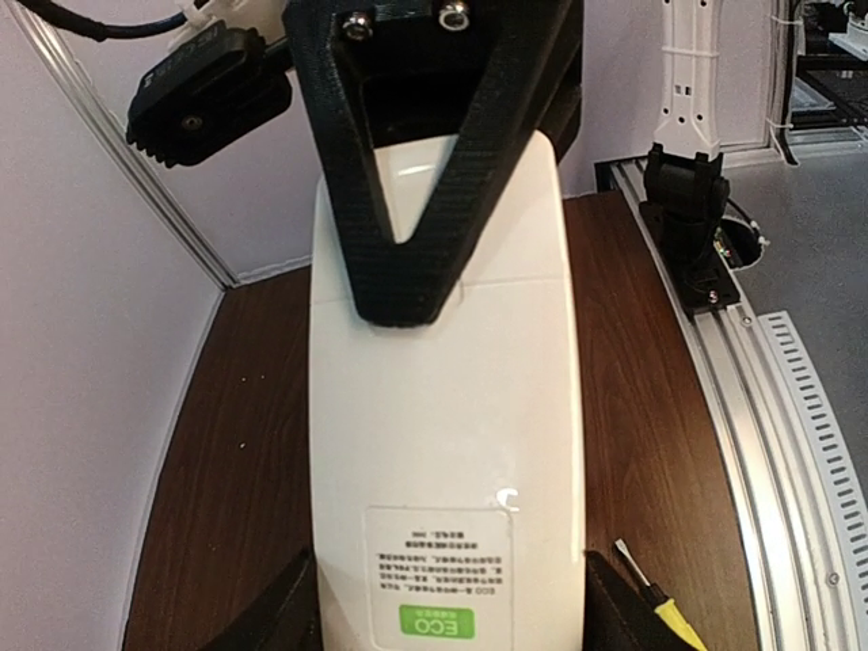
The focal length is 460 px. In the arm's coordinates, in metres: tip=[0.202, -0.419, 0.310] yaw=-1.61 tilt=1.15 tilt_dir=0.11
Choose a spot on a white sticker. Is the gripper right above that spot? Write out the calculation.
White sticker: pixel (437, 570)
Going straight down, the gripper lands at: (450, 576)
Gap right in the image ≈ 0.003 m
Gap up in the image ≈ -0.003 m
Image right, in the arm's axes = (cos(yaw), sin(yaw)) = (cos(-1.61), sin(-1.61)) = (-0.039, -0.999)
Image up, in the arm's axes = (-sin(yaw), cos(yaw)) = (0.999, -0.039)
Move = gap right × image right + gap up × image up = 0.003 × (-0.039, -0.999) + (-0.003) × (0.999, -0.039) = (-0.003, -0.003) m
Target = tip + move = (0.202, -0.419) + (-0.003, -0.003) = (0.199, -0.422) m
Length of the move = √((-0.003)² + (-0.003)²) = 0.004 m
Lined up (within 0.02 m)? 0.004 < 0.02, so yes
